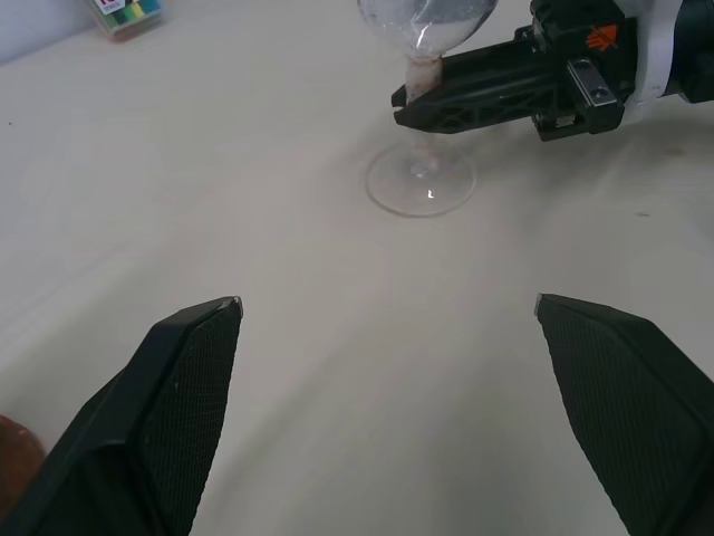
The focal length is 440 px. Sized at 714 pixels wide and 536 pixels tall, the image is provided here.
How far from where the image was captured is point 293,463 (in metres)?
0.169

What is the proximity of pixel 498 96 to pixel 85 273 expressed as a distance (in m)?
0.244

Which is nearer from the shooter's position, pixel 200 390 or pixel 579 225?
pixel 200 390

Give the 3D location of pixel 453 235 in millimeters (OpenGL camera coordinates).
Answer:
(50, 18, -238)

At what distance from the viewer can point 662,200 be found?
23.1cm

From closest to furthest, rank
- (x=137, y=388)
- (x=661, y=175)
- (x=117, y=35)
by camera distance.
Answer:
(x=137, y=388)
(x=661, y=175)
(x=117, y=35)

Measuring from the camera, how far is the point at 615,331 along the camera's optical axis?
0.246 ft

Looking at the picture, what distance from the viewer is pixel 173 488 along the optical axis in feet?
0.213

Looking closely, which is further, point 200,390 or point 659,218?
point 659,218

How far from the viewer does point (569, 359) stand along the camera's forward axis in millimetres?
90

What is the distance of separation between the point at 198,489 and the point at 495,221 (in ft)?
0.671

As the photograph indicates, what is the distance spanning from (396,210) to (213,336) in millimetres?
185

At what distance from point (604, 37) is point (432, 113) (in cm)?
7.6

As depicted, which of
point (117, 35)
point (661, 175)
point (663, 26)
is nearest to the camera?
point (663, 26)

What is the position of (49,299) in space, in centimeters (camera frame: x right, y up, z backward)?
(-17.6, -1.8, -24.6)

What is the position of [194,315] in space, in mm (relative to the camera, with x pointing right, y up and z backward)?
(-32, -9, -84)

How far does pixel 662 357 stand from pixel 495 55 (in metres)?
0.181

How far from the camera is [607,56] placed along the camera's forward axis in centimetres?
18.7

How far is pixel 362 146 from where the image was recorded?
0.299m

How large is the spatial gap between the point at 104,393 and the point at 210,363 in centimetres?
2.0

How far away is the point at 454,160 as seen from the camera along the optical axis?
0.910 feet

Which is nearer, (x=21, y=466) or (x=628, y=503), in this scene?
(x=628, y=503)

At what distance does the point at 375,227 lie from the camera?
25.0 centimetres
